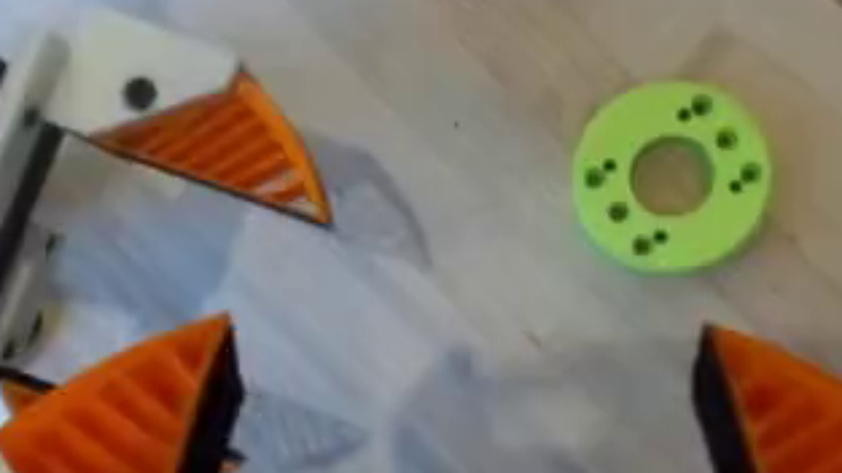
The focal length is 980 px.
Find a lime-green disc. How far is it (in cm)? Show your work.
Position in the image: (676, 114)
Edges: (574, 178), (773, 178)
Span in the image = 773 - 574 = 199 px
Actual span ~ 8.8 cm
Depth = focal length * actual span / span in the image = 980 * 8.8 / 199 = 43.3 cm
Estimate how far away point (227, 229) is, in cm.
48.5
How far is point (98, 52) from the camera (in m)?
0.31
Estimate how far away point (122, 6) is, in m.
0.49
